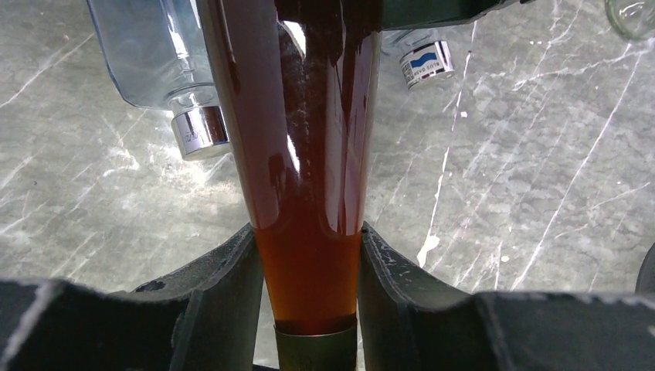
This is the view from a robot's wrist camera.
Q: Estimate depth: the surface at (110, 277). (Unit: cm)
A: 23.3 cm.
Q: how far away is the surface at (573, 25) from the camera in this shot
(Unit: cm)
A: 36.4 cm.
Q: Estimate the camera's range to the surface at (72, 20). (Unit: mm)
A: 241 mm.
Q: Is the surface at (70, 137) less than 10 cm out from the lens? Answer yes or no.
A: No.
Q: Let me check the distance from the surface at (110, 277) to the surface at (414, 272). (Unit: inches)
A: 9.1 in.
